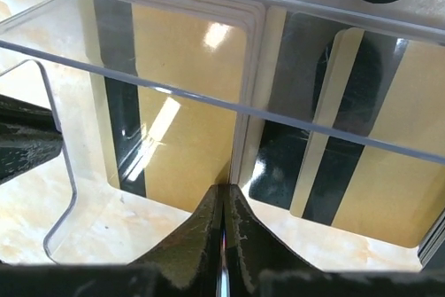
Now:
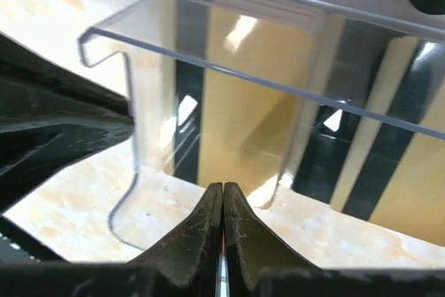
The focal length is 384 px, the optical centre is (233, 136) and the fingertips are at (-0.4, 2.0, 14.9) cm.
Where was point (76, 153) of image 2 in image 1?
out of view
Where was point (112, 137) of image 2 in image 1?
[36, 156]
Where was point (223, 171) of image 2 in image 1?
[172, 183]
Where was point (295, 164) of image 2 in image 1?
[249, 170]
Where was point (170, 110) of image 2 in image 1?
[107, 119]
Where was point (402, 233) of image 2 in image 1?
[367, 236]
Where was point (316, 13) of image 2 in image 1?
[253, 7]
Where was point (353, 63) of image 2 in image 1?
[298, 62]
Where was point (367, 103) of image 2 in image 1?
[316, 105]
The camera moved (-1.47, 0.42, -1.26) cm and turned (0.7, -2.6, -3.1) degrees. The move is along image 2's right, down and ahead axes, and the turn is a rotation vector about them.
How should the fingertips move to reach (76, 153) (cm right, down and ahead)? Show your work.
In image 1: out of view, so can't triangulate
Estimated depth: about 13.0 cm
Right of the camera = (x - centre x) * depth / focal length = (76 - 233) * 13.0 / 384 = -5.3 cm
Down from the camera = (y - centre y) * depth / focal length = (153 - 136) * 13.0 / 384 = 0.6 cm
From the fingertips = (right, down, depth) - fingertips = (-5.3, 0.6, 13.0) - (-0.4, 2.0, 14.9) = (-4.9, -1.4, -1.9) cm
Between the fingers? no
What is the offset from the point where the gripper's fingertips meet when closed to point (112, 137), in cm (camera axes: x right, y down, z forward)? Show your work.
In image 1: (36, 156)
Lens distortion: small
Corrected for the turn = (36, 156) rotated by (-0.7, 2.6, 3.1) degrees = (57, 150)
Shift in x = 57 - 112 = -55 px
Pixels from centre = 57 - 233 = -176 px
Depth = (focal length * move right - pixels from centre * move ahead) / shift = (384 * (-1.47) - (-176) * (-1.26)) / (-55) = (-564.48 - 221.76) / (-55) = -786.24 / (-55) = 14.3 cm
Right of the camera = (x - centre x) * depth / focal length = (112 - 233) * 14.3 / 384 = -4.5 cm
Down from the camera = (y - centre y) * depth / focal length = (137 - 136) * 14.3 / 384 = 0.0 cm
From the fingertips = (right, down, depth) - fingertips = (-4.5, 0.0, 14.3) - (-0.4, 2.0, 14.9) = (-4.1, -2.0, -0.6) cm
Between the fingers? maybe
